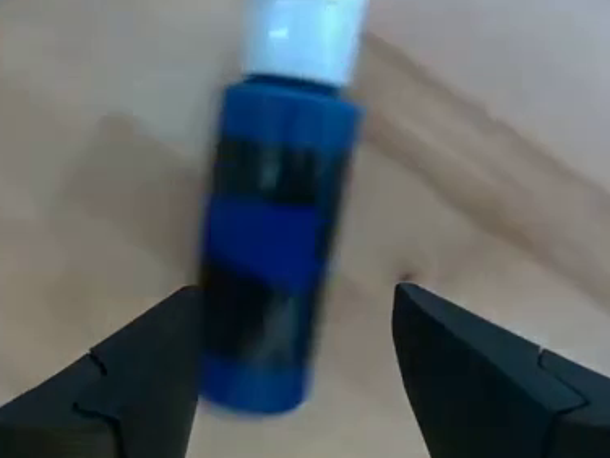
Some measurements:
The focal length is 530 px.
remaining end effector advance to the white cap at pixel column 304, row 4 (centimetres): 2
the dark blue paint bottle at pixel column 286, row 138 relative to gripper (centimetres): 1 to the left, 3 up, 2 forward
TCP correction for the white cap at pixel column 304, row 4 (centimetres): 0 to the left, 6 up
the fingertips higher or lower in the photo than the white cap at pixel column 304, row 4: lower
